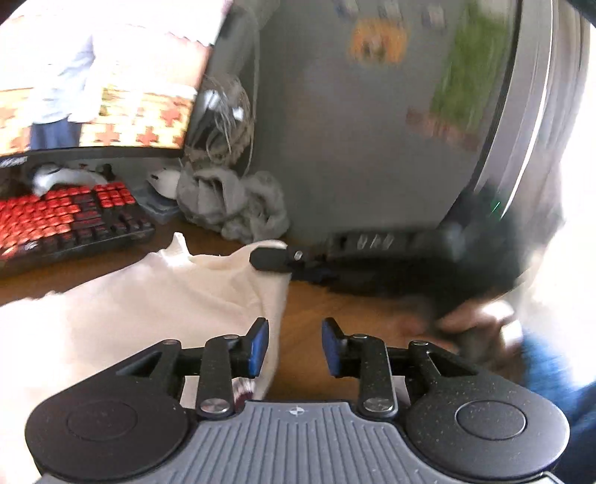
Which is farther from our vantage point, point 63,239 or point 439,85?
point 439,85

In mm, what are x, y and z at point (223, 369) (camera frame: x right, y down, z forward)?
(-22, 33, 78)

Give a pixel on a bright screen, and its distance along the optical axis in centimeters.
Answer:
(97,78), 24.4 centimeters

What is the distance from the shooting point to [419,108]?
0.34 meters

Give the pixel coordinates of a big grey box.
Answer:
(373, 123)

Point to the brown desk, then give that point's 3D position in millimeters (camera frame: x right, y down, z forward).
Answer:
[335, 309], at (47, 61, 335)

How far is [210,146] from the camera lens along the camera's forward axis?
1.601 ft

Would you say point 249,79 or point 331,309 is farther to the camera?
point 249,79

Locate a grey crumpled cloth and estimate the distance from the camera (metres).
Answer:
(235, 205), 0.397 metres

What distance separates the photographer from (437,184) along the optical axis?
0.35 m

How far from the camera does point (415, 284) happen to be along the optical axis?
6.80 inches

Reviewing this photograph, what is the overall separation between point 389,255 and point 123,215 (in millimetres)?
314

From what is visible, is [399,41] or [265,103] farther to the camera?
[265,103]

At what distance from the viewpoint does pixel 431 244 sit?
0.505 ft

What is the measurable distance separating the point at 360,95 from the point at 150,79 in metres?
0.33

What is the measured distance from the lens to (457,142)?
32.0 cm

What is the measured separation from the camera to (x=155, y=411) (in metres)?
0.05

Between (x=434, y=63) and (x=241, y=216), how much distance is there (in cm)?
38.5

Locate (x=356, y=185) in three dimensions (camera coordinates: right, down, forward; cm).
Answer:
(9.4, -11.7, 42.5)

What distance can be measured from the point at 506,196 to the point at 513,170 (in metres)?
0.04

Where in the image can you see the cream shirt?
[142,298]

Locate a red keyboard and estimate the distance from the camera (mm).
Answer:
[63,216], 242 mm

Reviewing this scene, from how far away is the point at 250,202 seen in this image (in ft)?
1.38
